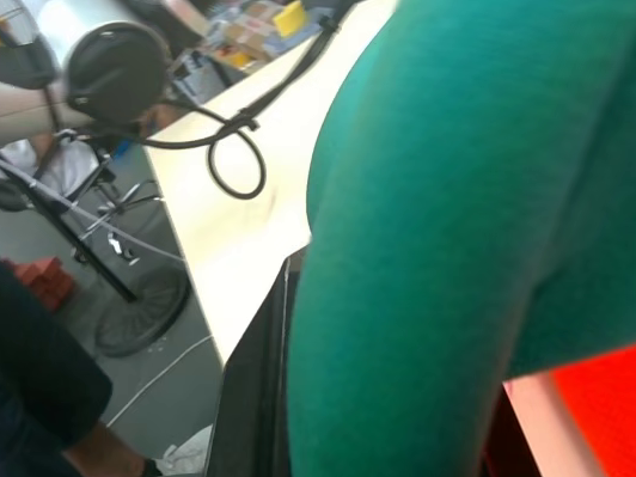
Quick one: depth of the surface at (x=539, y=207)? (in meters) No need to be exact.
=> 0.05 meters
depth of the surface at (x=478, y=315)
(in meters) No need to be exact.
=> 0.05 meters
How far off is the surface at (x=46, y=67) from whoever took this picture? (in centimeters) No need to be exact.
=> 27 centimeters
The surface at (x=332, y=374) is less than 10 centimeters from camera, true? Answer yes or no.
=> Yes
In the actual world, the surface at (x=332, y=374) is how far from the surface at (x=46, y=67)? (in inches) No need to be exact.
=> 12 inches
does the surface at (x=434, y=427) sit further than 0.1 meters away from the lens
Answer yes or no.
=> No
